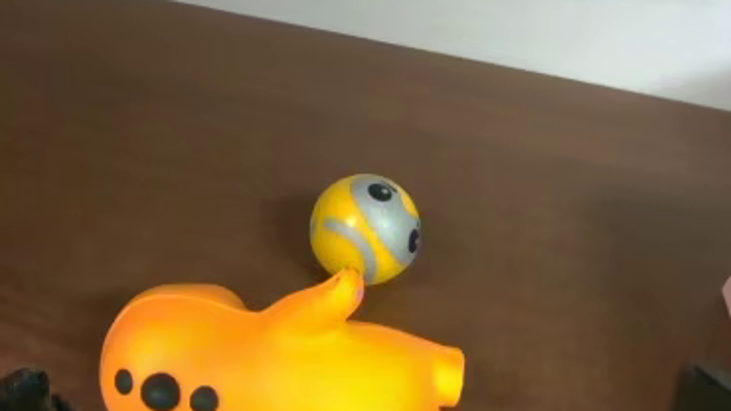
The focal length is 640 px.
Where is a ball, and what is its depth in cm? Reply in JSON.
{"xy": [364, 220], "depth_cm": 30.6}
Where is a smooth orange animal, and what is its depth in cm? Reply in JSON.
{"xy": [299, 390], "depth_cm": 21.5}
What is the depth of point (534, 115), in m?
0.53
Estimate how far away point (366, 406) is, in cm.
21.7
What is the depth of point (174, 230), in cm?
36.0
